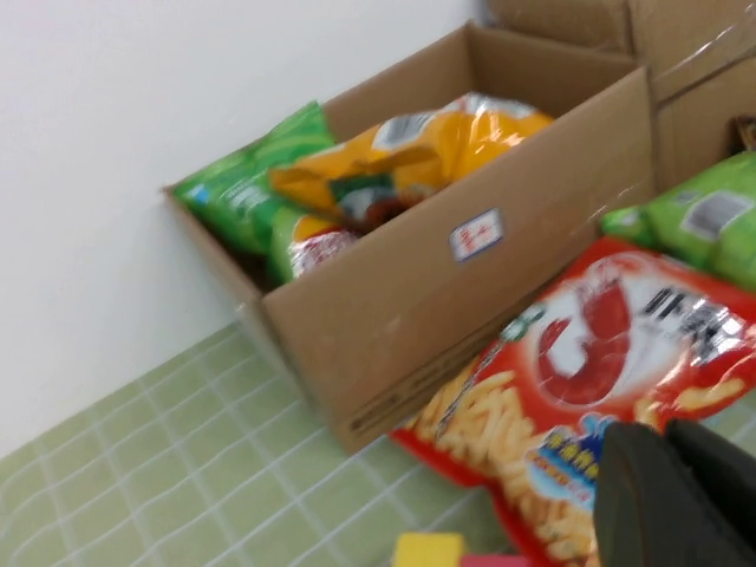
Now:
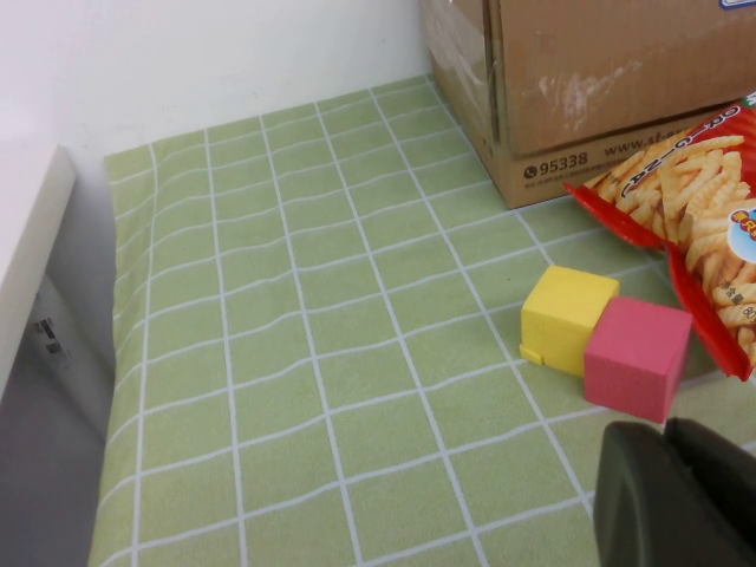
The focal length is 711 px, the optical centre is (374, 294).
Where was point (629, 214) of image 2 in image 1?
[447, 455]
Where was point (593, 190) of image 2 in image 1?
[412, 433]
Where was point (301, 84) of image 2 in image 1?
[120, 367]
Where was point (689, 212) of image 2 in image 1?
[491, 458]
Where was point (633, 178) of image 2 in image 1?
[440, 423]
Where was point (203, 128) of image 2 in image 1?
[31, 440]
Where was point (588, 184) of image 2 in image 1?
[407, 427]
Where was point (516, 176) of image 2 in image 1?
[346, 431]
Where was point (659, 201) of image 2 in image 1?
[466, 446]
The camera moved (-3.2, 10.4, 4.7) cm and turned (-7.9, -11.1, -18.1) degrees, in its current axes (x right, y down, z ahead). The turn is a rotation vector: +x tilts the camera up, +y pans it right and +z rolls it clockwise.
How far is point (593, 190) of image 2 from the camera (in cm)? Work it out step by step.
In image 1: (412, 433)
Lens distortion: small
Without the rotation = (412, 433) rotated by (7.9, 11.1, 18.1) degrees = (519, 363)
Parallax in y = 363 - 190 = 173 px
Pixels from centre = 363 - 294 = 69 px
Depth = (focal length × move down - pixels from centre × move ahead) / parallax = (711 × 10.4 - 69 × 4.7) / 173 = (7394.4 - 324.3) / 173 = 7070.1 / 173 = 40.9 cm
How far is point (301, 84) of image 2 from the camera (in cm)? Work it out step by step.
In image 1: (120, 367)
Lens distortion: small
Without the rotation = (120, 367) rotated by (7.9, 11.1, 18.1) degrees = (270, 211)
Parallax in y = 211 - 84 = 127 px
Pixels from centre = 211 - 294 = -83 px
Depth = (focal length × move down - pixels from centre × move ahead) / parallax = (711 × 10.4 - (-83) × 4.7) / 127 = (7394.4 - (-390.1)) / 127 = 7784.5 / 127 = 61.3 cm
